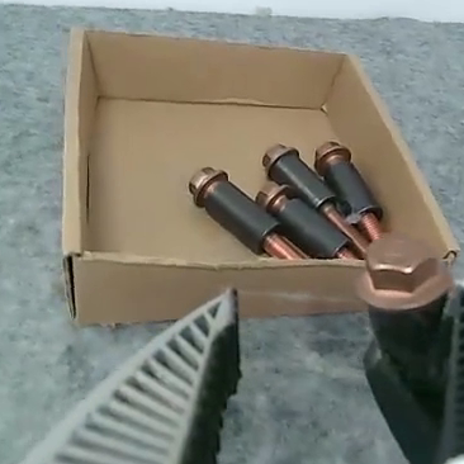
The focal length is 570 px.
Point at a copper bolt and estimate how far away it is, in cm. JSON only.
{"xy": [407, 275], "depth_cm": 11.7}
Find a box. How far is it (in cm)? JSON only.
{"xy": [160, 109], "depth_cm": 31.3}
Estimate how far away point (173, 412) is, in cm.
9.1
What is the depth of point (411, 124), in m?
0.367
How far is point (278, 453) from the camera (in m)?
0.200
